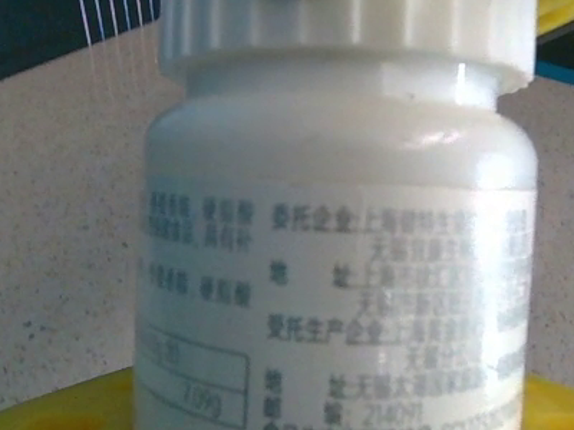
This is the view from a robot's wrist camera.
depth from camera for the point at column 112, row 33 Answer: Roughly 23.5 in from the viewpoint.
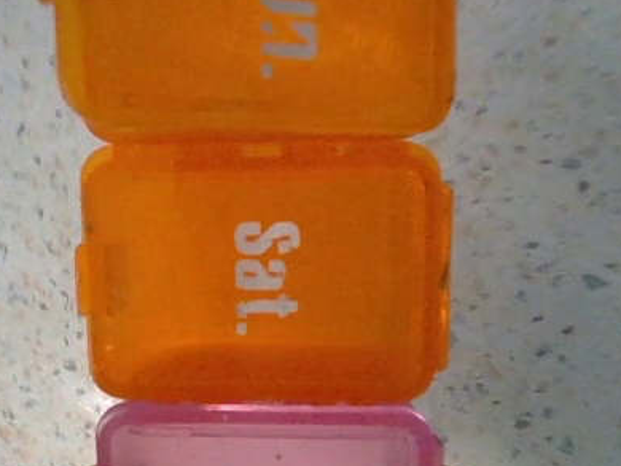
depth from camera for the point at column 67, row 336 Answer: Roughly 7.0 in from the viewpoint.
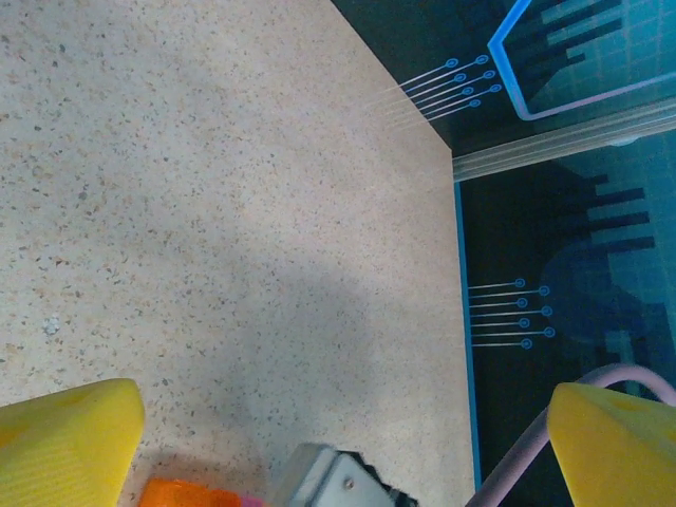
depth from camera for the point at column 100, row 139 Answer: Roughly 9.4 in from the viewpoint.
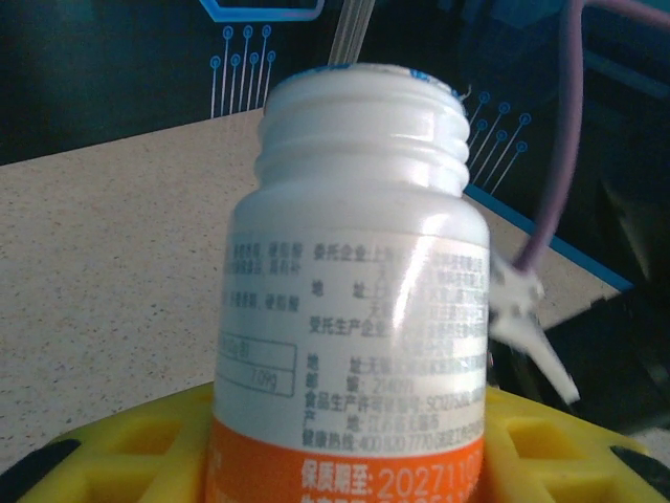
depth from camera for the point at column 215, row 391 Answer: Roughly 2.5 in from the viewpoint.
